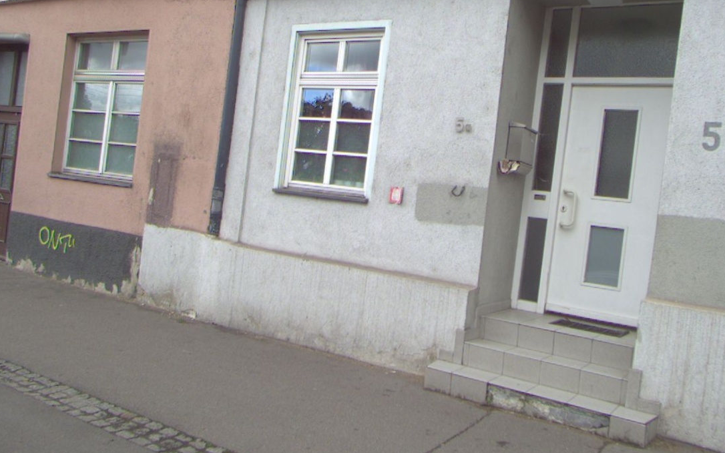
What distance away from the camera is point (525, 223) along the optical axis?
6.34m

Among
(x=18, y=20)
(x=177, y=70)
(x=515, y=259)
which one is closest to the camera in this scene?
(x=515, y=259)

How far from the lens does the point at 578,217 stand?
609cm

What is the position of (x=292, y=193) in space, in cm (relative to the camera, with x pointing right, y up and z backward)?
(-70, 32, -667)

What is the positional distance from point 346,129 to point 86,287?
396 centimetres

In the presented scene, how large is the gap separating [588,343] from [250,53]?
14.6 feet

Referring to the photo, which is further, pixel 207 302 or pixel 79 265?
pixel 79 265

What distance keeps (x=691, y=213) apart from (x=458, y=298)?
1.89m

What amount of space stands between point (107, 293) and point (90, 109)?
2.41 meters

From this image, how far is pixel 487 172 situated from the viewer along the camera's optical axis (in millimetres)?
5616

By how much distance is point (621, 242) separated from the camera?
19.4 ft

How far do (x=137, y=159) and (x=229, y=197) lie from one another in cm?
152

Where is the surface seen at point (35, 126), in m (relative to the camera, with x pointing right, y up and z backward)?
(-4.41, 1.30, -8.95)

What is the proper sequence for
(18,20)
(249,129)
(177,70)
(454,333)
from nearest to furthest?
(454,333) < (249,129) < (177,70) < (18,20)

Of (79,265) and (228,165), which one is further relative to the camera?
(79,265)

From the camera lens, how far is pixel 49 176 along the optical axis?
8.75 m

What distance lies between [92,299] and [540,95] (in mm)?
5420

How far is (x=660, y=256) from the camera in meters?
4.84

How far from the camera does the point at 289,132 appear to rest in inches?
272

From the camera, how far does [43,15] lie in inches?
353

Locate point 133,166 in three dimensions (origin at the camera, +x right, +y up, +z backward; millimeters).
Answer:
(-2866, 727, -8276)

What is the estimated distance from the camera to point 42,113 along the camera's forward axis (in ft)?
29.1

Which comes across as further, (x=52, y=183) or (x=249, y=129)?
(x=52, y=183)
